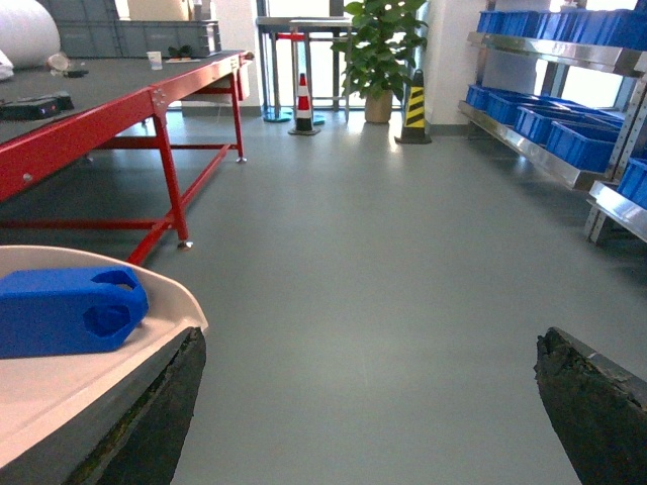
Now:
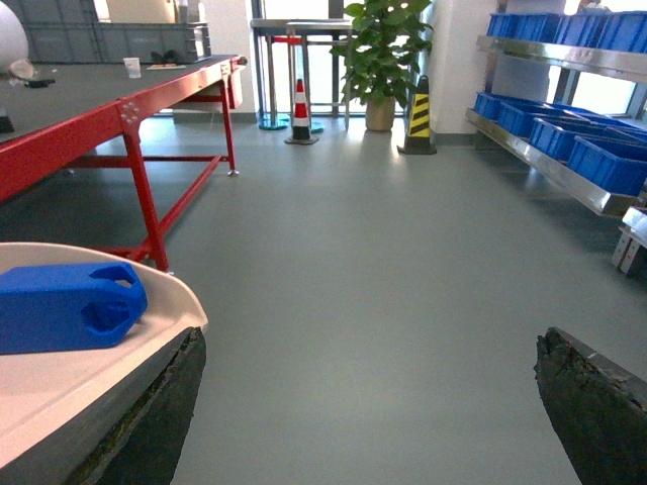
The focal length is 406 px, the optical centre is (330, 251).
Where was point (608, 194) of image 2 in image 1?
[578, 171]
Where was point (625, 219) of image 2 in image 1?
[591, 192]
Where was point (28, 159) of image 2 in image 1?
[88, 129]
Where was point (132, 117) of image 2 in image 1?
[161, 102]
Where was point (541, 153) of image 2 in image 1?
[524, 138]
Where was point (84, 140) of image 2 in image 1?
[124, 120]
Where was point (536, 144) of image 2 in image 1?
[519, 131]
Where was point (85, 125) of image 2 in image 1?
[126, 106]
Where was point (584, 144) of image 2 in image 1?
[560, 128]
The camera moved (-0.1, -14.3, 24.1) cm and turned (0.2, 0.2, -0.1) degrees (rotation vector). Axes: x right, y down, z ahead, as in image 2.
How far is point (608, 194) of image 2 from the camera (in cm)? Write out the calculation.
In image 1: (578, 171)
Lens distortion: small
With the camera's turn undone = (578, 171) rotated by (-0.2, -0.2, 0.1) degrees = (576, 173)
Shift in x = 576 − 608 = -32 px
Pixels from centre = 576 − 330 = 246 px
Depth = (focal length × move right − pixels from centre × move ahead) ÷ shift = (406 × (-0.1) − 246 × 24.1) ÷ (-32) = (-40.6 − 5928.6) ÷ (-32) = -5969.2 ÷ (-32) = 186.5 cm
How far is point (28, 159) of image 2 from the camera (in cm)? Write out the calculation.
In image 1: (88, 129)
Lens distortion: small
With the camera's turn undone = (88, 129) rotated by (-0.2, -0.2, 0.1) degrees = (87, 130)
Shift in x = 87 − 28 = 59 px
Pixels from centre = 87 − 330 = -243 px
Depth = (focal length × move right − pixels from centre × move ahead) ÷ shift = (406 × (-0.1) − (-243) × 24.1) ÷ 59 = (-40.6 − (-5856.3)) ÷ 59 = 5815.7 ÷ 59 = 98.6 cm
